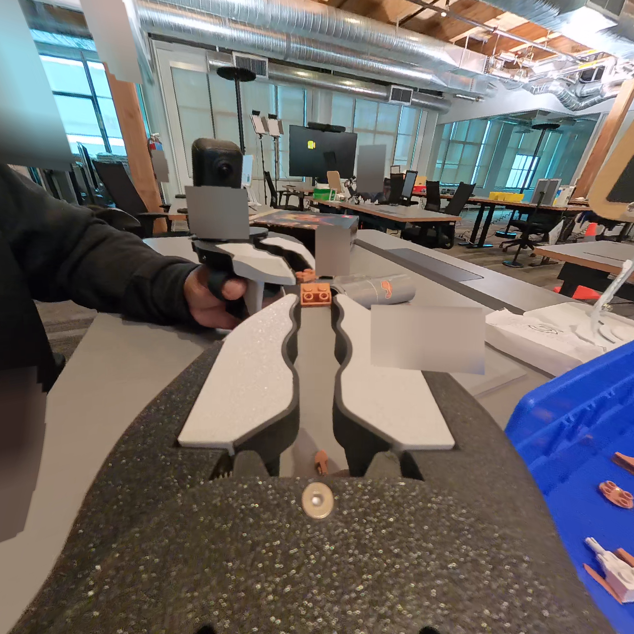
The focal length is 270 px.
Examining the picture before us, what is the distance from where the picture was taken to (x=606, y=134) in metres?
4.608

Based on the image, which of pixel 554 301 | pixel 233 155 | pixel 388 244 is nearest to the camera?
pixel 233 155

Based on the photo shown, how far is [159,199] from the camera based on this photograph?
2621 millimetres

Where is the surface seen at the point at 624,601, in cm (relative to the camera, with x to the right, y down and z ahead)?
(15.1, 14.0, 13.1)

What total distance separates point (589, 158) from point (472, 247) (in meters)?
2.907

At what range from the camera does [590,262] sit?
1268mm

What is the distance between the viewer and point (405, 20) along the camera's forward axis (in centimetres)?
430.2

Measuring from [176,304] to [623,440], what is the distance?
1.458 ft

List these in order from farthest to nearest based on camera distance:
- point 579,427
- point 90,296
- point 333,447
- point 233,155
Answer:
point 90,296 > point 233,155 > point 333,447 > point 579,427

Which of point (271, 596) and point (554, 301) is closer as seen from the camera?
point (271, 596)

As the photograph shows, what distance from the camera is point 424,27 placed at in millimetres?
4512

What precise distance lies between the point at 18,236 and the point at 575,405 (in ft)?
1.719

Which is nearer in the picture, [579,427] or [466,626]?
[466,626]

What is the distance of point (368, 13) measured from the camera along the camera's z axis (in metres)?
4.288

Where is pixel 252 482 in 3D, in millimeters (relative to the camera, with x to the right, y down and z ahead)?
(-13, 32, 52)

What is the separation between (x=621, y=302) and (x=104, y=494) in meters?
4.036

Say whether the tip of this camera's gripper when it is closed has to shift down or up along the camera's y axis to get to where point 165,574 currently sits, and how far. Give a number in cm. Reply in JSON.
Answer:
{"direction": "down", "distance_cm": 4.9}

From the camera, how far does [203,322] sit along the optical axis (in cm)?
30.8

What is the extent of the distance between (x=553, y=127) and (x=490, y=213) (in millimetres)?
2606

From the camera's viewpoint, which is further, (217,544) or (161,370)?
(161,370)

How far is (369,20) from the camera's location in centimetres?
395.0

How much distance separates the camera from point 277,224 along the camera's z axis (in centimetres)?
57.8

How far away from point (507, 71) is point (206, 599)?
7.639 metres

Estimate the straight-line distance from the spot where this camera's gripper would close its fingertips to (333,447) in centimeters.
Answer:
12.3

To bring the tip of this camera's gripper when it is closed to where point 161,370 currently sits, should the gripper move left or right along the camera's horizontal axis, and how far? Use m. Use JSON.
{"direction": "left", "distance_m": 0.157}

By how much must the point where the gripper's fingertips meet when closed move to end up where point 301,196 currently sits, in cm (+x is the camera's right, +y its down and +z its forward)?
(-24.8, -197.6, 425.5)

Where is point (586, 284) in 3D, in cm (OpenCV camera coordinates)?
(140.0, -17.1, 138.3)
